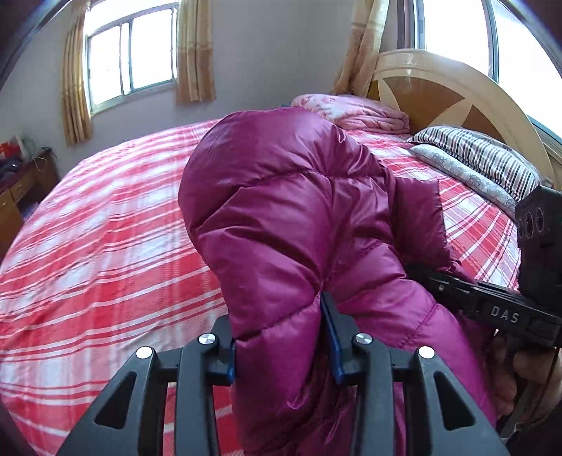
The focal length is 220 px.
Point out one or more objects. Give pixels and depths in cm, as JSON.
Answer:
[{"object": "pink blanket", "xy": [358, 112], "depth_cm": 85.6}, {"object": "big jacket", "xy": [292, 225], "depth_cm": 10.4}, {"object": "red checked bed cover", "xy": [105, 225], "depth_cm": 32.3}]

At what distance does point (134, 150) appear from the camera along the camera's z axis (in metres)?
0.746

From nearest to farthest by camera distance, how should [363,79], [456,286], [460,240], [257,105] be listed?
[456,286] → [460,240] → [363,79] → [257,105]

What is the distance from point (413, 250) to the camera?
15.9cm

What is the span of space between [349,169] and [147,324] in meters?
0.245

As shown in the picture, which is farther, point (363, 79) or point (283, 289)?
point (363, 79)

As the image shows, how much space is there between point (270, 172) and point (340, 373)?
0.325ft

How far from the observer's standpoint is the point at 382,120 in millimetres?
883

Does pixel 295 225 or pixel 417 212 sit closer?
pixel 295 225

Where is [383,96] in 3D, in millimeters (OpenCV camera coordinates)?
(635, -916, 1031)

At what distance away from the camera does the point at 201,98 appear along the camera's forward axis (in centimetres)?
152.6

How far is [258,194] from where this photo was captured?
10.5 cm

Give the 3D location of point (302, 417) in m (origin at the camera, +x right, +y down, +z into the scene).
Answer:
(0.010, 0.085, 0.078)

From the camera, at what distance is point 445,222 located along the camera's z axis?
0.337 metres

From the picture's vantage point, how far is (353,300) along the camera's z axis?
0.123 metres

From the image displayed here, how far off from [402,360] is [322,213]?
8.5 centimetres

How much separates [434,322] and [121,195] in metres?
0.601

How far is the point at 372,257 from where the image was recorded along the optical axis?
0.132 meters
